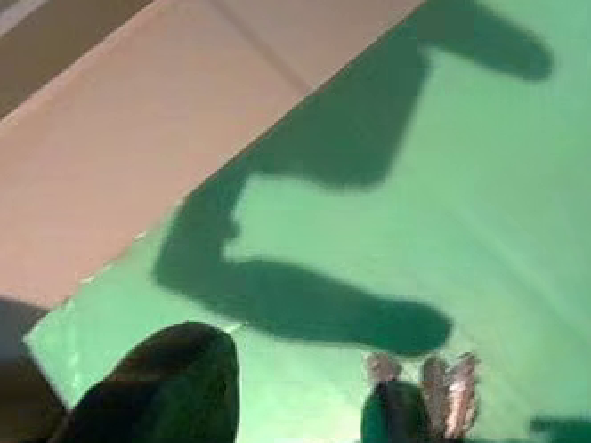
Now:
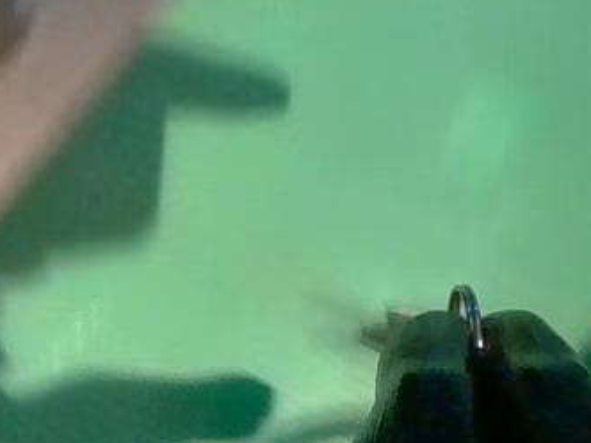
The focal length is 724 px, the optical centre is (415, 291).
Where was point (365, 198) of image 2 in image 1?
[534, 249]
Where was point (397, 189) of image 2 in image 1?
[566, 249]
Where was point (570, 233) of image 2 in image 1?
out of view
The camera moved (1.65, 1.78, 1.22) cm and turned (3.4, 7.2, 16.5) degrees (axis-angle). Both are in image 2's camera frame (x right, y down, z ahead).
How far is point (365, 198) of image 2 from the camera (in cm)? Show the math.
In image 1: (534, 249)
Lens distortion: small
Without the rotation = (534, 249) rotated by (-3.4, -7.2, -16.5) degrees = (433, 273)
Shift in y = 273 - 198 = 75 px
Pixels from centre = 273 - 291 = -18 px
Depth = (focal length · move down - pixels from centre · move ahead) / shift = (724 · 1.78 - (-18) · 1.22) / 75 = (1288.72 - (-21.96)) / 75 = 1310.68 / 75 = 17.5 cm
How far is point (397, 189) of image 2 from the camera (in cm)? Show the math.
In image 1: (566, 249)
Lens distortion: small
Without the rotation = (566, 249) rotated by (-3.4, -7.2, -16.5) degrees = (462, 264)
Shift in y = 264 - 189 = 75 px
Pixels from centre = 264 - 291 = -27 px
Depth = (focal length · move down - pixels from centre · move ahead) / shift = (724 · 1.78 - (-27) · 1.22) / 75 = (1288.72 - (-32.94)) / 75 = 1321.66 / 75 = 17.6 cm
